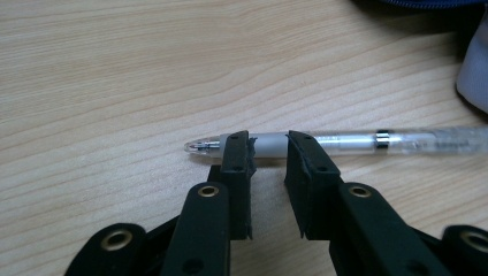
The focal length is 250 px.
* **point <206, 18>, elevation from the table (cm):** 0.0
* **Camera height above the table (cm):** 10.7
